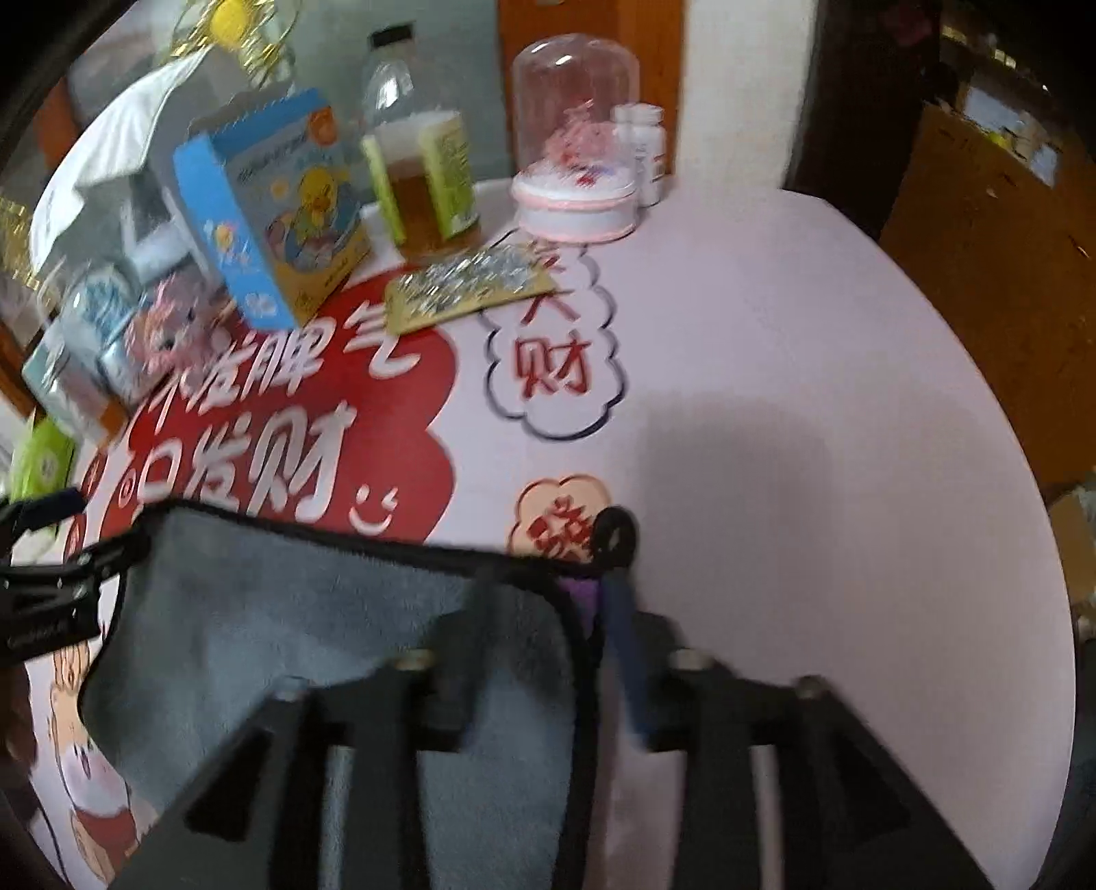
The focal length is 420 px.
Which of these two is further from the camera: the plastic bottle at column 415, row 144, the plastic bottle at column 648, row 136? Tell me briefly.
The more distant is the plastic bottle at column 648, row 136.
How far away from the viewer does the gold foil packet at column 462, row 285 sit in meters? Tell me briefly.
Somewhere near 0.268 metres.
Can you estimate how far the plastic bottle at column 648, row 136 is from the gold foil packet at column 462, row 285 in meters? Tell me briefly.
Looks like 0.211 metres.
